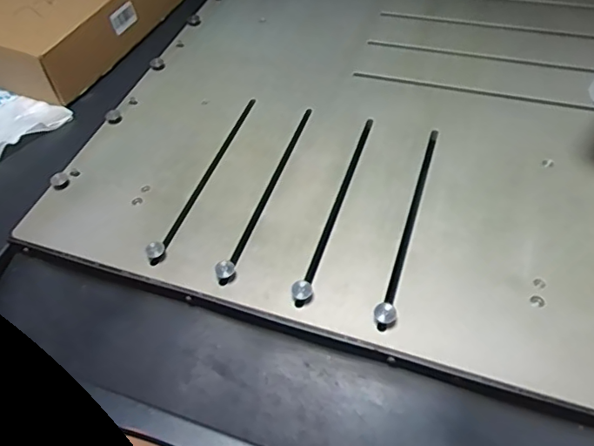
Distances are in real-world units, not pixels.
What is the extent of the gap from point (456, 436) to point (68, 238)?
42.6 cm

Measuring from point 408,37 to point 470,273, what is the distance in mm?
416

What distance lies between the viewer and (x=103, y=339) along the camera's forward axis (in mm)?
513

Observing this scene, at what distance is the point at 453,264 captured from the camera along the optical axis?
0.51 metres

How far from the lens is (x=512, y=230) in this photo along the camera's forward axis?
0.54m

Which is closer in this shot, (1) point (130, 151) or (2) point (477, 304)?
(2) point (477, 304)

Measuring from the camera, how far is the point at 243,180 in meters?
0.60

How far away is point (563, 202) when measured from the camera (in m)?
0.55

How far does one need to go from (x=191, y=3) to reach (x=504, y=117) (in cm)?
54.6

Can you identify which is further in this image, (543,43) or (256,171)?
(543,43)

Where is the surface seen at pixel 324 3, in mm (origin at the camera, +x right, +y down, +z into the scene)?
(44, -352, 840)

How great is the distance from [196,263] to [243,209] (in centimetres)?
8.5

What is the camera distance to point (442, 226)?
544 millimetres

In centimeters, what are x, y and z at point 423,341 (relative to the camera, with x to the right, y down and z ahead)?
(11.1, 10.4, 46.5)

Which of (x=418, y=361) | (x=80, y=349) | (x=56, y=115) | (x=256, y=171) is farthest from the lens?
(x=56, y=115)

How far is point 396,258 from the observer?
51.7 cm

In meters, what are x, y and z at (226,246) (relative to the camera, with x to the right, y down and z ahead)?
(-0.072, 0.025, 0.532)

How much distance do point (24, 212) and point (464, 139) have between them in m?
0.52

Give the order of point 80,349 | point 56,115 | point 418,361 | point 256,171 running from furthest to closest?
point 56,115, point 256,171, point 80,349, point 418,361

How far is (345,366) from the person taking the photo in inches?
18.83

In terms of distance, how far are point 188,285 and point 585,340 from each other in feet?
1.17

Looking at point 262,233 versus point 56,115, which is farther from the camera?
point 56,115

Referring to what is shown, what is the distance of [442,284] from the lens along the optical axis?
0.50 meters
